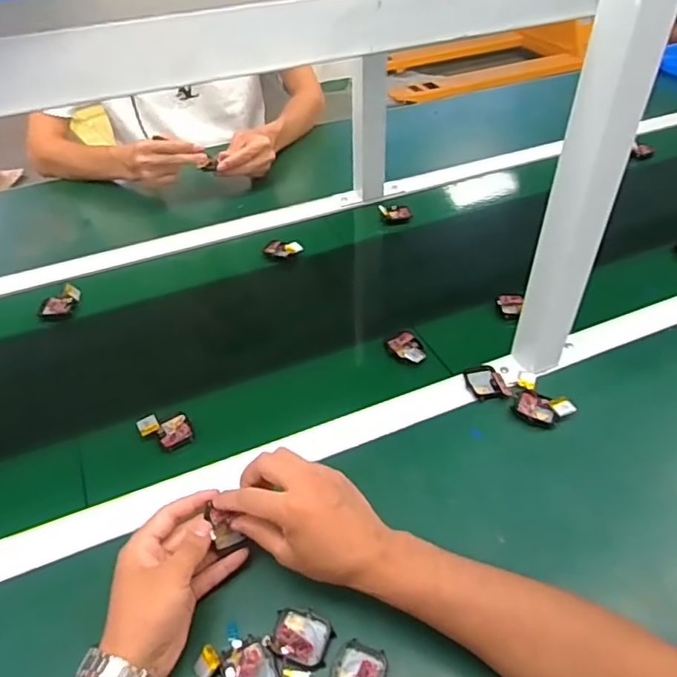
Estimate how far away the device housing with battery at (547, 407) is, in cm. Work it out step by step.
Endpoints: (513, 400), (575, 412)
Real size ≈ 6.7 cm
Size in pixels = √((575 − 513)² + (412 − 400)²) = 63 px
Focal length ≈ 570 px
Distance = focal length × real size / size in pixels = 570 × 6.7 / 63 = 60.6 cm
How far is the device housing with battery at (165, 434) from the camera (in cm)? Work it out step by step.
Endpoints: (137, 430), (193, 431)
Real size ≈ 5.9 cm
Size in pixels = √((193 − 137)² + (431 − 430)²) = 56 px
Distance = focal length × real size / size in pixels = 570 × 5.9 / 56 = 60.1 cm
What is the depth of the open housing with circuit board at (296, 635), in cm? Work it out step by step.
Endpoints: (273, 628), (327, 647)
Real size ≈ 4.6 cm
Size in pixels = √((327 − 273)² + (647 − 628)²) = 57 px
Distance = focal length × real size / size in pixels = 570 × 4.6 / 57 = 46.0 cm
